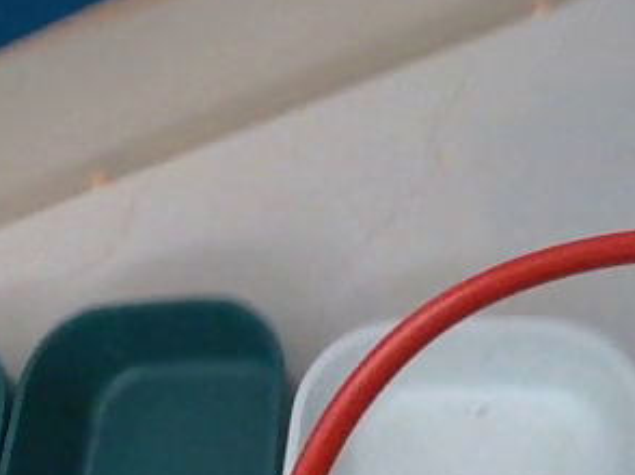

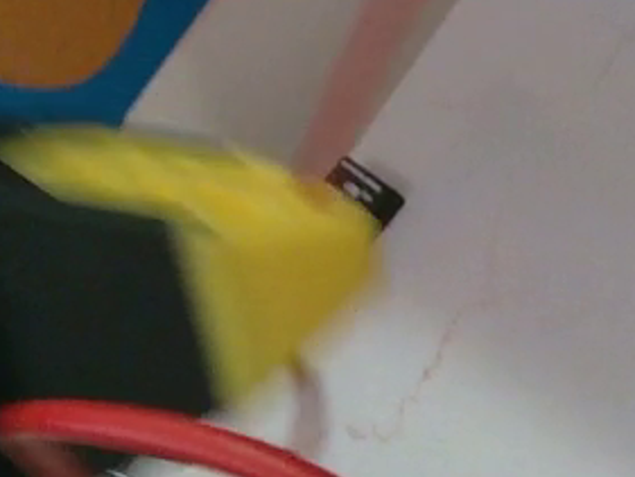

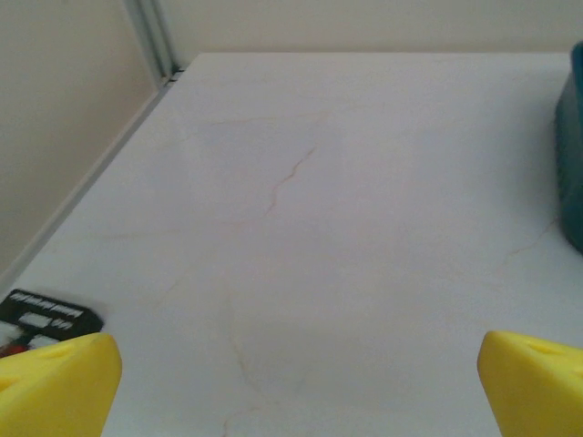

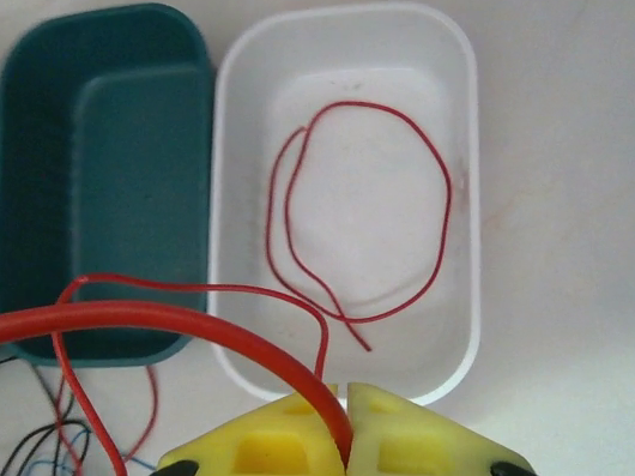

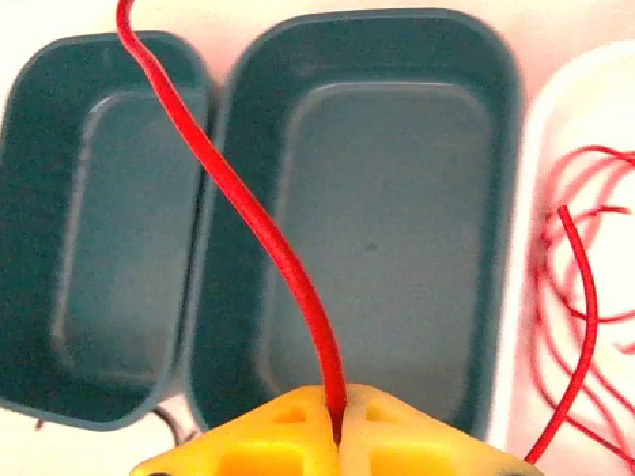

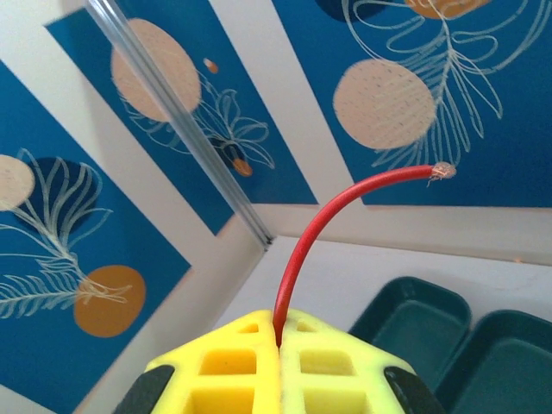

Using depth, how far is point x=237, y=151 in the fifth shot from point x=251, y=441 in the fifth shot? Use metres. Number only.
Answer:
0.259
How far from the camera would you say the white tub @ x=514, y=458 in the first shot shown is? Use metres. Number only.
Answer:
0.432
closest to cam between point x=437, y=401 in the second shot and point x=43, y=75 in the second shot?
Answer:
point x=437, y=401 in the second shot
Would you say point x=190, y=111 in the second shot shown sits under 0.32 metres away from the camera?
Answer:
No.
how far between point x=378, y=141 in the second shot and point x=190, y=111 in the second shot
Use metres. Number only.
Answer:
0.137
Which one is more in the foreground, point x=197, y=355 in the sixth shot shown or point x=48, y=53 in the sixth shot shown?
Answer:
point x=197, y=355 in the sixth shot shown
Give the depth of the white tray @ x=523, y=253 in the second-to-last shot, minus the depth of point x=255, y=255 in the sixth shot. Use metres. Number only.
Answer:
-0.844
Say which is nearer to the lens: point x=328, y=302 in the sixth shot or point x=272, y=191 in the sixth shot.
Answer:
point x=328, y=302 in the sixth shot
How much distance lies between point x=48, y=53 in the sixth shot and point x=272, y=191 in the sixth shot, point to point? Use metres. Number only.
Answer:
0.575
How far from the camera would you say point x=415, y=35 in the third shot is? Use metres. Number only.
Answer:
0.469
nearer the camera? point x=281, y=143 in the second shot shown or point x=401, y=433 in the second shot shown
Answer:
point x=401, y=433 in the second shot shown
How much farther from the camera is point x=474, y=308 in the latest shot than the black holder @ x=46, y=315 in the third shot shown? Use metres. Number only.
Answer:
0.376
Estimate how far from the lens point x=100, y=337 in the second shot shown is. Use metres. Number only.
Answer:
0.149
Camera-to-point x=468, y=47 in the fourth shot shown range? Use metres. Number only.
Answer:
0.271
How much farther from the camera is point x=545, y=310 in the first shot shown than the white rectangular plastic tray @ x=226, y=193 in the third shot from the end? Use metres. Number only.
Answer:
0.161
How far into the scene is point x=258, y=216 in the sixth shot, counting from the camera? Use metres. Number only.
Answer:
1.044
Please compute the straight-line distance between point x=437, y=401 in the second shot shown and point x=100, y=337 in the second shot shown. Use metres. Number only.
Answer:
0.356
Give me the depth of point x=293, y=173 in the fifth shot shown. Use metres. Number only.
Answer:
0.355
